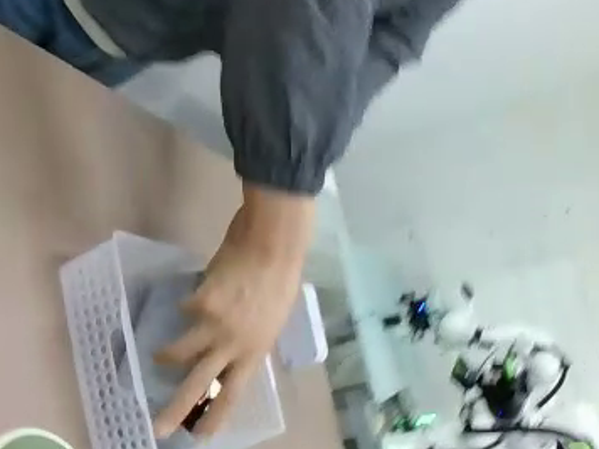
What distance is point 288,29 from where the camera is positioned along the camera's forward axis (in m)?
0.44

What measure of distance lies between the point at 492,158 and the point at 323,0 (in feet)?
11.23

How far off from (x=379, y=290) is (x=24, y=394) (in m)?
2.08

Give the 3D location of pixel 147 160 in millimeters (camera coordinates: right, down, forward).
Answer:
(-193, -82, 755)

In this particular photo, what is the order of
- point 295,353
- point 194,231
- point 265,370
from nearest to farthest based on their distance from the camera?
point 265,370, point 194,231, point 295,353

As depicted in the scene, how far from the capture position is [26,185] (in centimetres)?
52.1

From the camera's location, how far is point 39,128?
560 mm

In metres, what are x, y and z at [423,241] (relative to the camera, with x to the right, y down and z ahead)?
(0.763, 0.099, 3.718)

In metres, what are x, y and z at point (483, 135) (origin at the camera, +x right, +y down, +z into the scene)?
(1.144, -0.572, 3.680)

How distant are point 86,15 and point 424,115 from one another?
10.366 feet

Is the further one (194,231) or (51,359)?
(194,231)

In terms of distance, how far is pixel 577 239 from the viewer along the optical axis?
3396 mm

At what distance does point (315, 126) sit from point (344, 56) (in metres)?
0.06

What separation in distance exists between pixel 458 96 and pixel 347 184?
91.7cm

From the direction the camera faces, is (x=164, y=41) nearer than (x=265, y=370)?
No

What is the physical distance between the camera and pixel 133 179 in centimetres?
70.8

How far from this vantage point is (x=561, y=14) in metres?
2.77

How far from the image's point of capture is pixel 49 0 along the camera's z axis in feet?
2.20

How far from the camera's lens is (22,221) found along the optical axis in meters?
0.50

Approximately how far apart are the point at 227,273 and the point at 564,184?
11.253 feet

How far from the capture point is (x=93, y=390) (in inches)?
19.50

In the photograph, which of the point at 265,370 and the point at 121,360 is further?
the point at 265,370

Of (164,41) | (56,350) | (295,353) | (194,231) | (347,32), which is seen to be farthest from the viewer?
(295,353)
